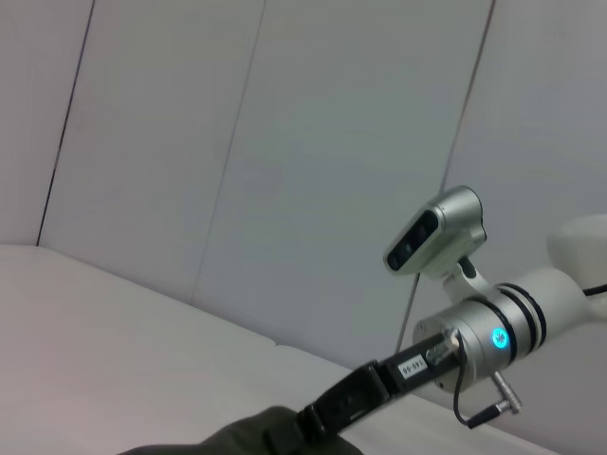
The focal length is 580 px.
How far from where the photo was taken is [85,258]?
1136mm

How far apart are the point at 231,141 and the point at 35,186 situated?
42.6 cm

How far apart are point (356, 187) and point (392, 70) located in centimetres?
18.7

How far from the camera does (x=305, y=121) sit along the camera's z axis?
3.128 feet

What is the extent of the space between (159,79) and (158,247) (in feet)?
1.031

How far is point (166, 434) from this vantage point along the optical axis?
51.8 cm

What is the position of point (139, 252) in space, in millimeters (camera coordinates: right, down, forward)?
(-294, 40, 1085)

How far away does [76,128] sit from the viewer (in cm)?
115.8

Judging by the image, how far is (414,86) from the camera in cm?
88.1

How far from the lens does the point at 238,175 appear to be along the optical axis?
1003 mm

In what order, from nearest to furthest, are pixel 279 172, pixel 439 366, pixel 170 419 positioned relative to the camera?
pixel 439 366, pixel 170 419, pixel 279 172

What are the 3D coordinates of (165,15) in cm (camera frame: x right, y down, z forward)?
(-24.4, -40.0, 108.0)

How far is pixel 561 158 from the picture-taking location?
79.6 cm

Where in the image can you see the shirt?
(248,435)

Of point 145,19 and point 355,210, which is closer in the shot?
point 355,210

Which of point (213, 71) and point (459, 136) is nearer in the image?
point (459, 136)

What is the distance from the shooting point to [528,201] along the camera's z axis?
810 millimetres

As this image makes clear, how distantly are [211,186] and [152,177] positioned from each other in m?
0.133
